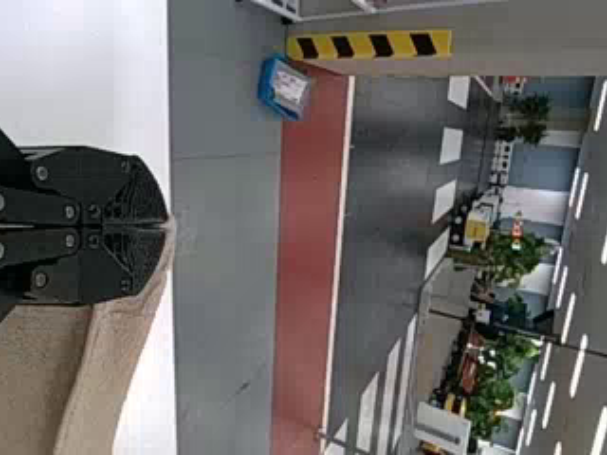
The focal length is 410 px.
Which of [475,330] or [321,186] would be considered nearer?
[321,186]

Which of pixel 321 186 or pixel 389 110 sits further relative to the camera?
pixel 389 110

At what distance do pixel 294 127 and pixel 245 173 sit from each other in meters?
0.50

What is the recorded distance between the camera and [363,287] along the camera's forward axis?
387.4cm

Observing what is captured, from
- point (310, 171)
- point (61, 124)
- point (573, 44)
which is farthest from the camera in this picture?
point (310, 171)

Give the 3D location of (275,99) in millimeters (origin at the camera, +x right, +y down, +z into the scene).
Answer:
(-130, -605, 1935)

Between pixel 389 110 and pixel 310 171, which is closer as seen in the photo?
pixel 310 171

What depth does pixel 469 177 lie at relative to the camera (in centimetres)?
947.7

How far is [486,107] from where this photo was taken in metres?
10.40

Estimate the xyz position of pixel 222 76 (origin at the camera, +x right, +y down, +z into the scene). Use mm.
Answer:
(-332, -623, 1687)

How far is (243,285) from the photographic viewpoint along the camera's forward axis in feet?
6.78

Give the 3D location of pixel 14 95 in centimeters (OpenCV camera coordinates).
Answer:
(-23.1, -10.6, 32.5)

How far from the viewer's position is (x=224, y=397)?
6.818 ft

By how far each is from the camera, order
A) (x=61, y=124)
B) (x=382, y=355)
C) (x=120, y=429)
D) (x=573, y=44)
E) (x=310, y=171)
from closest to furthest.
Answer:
(x=61, y=124) → (x=120, y=429) → (x=573, y=44) → (x=310, y=171) → (x=382, y=355)

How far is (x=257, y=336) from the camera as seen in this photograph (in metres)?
2.26

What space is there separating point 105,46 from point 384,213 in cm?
382.6

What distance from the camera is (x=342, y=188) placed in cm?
301.2

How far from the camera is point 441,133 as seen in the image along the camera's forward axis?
6.02m

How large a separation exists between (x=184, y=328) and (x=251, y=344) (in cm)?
57.8

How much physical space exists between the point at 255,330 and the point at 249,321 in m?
0.10

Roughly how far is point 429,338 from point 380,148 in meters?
5.30

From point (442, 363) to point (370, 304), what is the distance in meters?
7.11

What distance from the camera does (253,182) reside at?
2.00m
